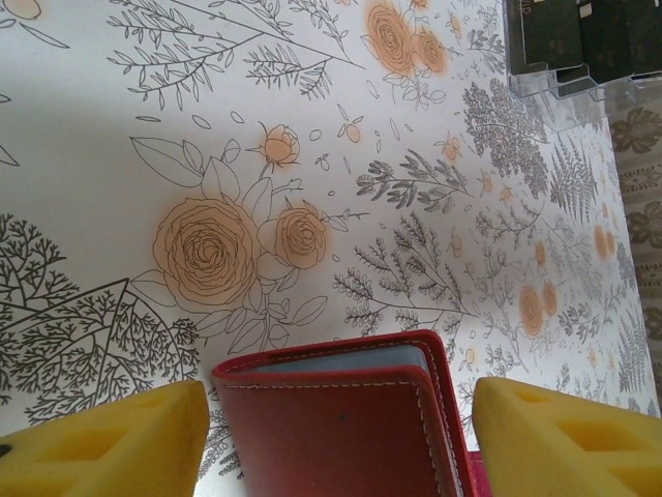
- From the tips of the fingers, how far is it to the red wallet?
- 1.3 cm.
